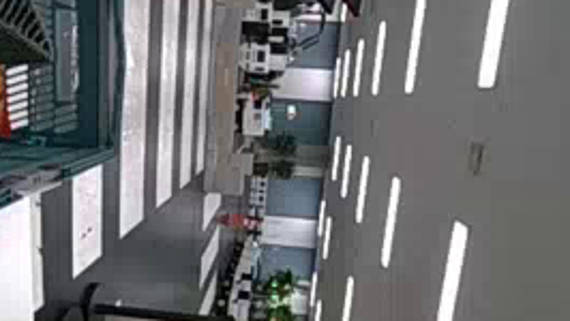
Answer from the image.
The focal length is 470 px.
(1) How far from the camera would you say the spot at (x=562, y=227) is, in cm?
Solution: 283.2 cm
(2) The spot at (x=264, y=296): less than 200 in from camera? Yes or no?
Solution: no
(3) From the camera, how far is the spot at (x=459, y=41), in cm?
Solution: 482.8 cm
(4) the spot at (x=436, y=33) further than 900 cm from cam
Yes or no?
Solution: no
